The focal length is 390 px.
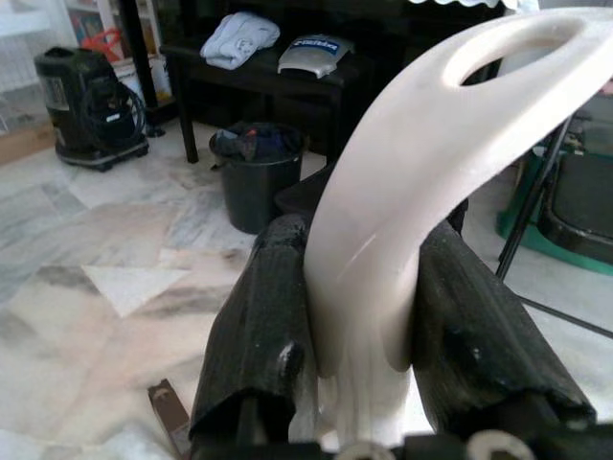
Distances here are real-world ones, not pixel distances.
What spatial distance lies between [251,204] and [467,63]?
1.076m

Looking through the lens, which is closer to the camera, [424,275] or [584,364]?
[424,275]

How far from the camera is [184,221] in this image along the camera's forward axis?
48.45 inches

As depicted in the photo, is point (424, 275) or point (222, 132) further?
point (222, 132)

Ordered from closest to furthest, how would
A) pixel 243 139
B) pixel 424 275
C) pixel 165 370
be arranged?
1. pixel 424 275
2. pixel 165 370
3. pixel 243 139

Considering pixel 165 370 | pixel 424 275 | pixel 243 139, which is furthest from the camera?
pixel 243 139

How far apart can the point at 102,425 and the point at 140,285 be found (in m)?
0.353

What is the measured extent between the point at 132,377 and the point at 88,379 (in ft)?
0.309

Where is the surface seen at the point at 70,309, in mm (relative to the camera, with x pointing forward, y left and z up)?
(946, 601, -221)

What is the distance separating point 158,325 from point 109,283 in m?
0.211

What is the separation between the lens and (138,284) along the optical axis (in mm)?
1017

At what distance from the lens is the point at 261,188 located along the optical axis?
42.71 inches

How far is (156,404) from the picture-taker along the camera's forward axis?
2.439 ft

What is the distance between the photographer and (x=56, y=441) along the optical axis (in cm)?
73.6

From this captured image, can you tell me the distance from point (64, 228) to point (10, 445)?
63.4 centimetres

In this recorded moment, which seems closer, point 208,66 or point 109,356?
point 109,356

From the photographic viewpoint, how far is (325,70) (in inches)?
42.30

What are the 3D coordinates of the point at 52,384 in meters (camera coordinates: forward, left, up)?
(0.812, 0.556, -0.353)

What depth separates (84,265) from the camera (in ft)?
3.470

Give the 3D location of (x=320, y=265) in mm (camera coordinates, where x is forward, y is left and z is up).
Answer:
(65, -2, -8)

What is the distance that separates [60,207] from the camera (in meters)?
1.264

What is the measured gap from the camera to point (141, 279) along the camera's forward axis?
1030 mm

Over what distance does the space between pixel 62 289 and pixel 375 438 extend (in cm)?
113.1
